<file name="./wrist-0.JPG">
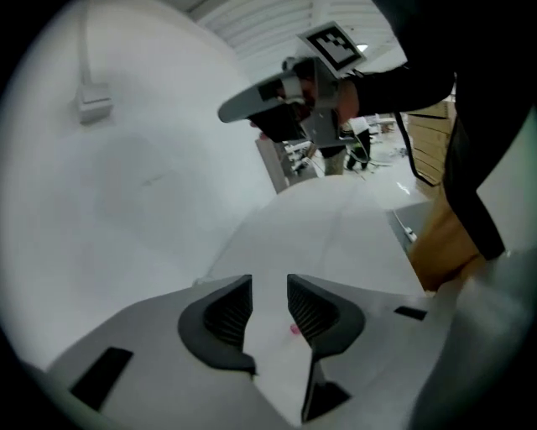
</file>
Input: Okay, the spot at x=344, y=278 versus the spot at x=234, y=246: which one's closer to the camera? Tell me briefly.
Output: The spot at x=344, y=278, by the look of it.
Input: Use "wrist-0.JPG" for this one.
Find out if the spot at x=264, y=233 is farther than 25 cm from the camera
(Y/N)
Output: Y
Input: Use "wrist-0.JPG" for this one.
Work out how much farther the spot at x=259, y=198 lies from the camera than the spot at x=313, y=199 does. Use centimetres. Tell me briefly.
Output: About 40.5 cm further away.
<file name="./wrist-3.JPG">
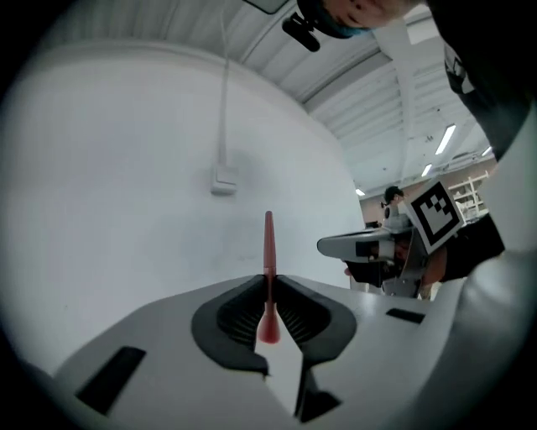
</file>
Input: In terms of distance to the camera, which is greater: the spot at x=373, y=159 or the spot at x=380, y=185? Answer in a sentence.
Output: I think the spot at x=380, y=185.
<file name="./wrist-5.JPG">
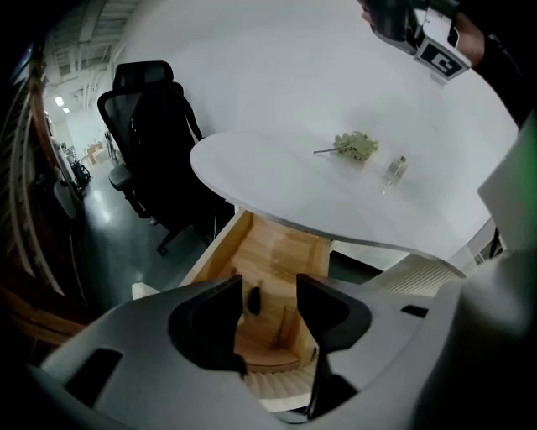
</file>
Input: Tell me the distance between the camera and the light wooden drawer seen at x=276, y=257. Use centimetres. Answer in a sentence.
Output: Its depth is about 32.4 cm.
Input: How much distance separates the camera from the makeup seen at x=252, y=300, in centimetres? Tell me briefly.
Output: 24.9 cm, roughly.
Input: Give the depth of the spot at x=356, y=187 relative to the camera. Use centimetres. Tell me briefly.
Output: Roughly 20.2 cm.
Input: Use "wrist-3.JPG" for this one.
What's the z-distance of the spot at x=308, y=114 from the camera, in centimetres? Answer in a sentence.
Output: I'd estimate 129.5 cm.
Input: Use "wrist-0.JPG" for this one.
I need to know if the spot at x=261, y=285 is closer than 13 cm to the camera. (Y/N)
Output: N
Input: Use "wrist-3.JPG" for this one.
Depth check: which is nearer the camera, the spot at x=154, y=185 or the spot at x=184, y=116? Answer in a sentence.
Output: That's the spot at x=154, y=185.
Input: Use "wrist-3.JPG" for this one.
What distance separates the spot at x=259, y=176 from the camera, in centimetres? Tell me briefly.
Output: Roughly 55.9 cm.
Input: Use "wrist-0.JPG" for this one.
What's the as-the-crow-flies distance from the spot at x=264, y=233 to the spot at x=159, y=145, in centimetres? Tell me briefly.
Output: 42.5 cm
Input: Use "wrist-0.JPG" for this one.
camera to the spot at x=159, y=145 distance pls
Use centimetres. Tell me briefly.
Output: Roughly 26.9 cm from the viewpoint.
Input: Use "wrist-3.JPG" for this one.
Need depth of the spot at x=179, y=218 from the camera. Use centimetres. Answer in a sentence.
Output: Its depth is about 30.9 cm.
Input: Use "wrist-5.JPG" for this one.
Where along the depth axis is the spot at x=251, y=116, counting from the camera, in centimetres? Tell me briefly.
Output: Depth: 58.1 cm.
